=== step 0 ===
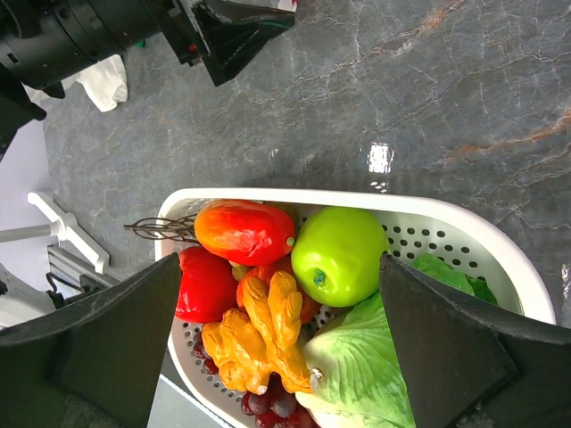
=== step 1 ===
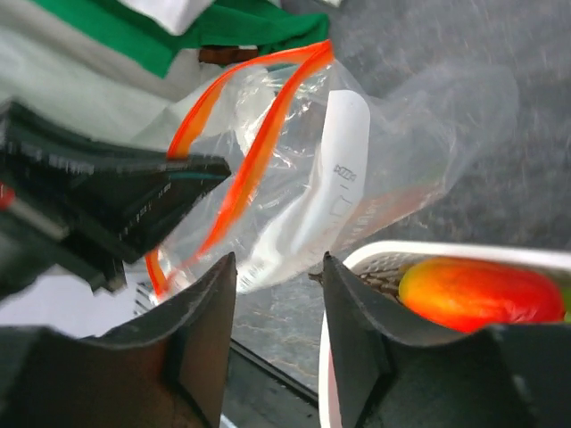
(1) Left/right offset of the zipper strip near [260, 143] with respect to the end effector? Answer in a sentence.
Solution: Seen from the wrist camera, the zipper strip near [260, 143] is offset from the fingertips by 0.8cm to the left.
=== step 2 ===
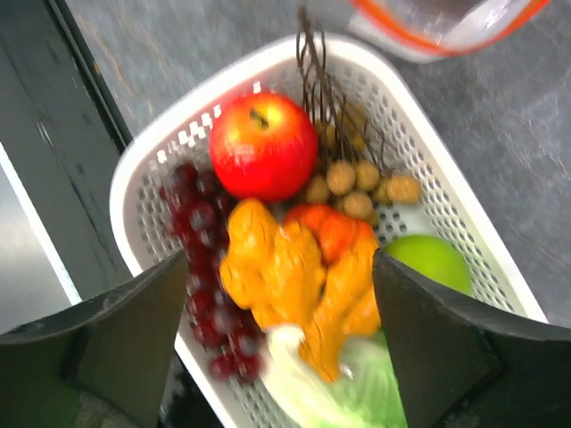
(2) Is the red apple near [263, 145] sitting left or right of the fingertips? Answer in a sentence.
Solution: Relative to the gripper, the red apple near [263, 145] is on the left.
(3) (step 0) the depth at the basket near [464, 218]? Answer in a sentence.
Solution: The basket near [464, 218] is at a depth of 18.6cm.
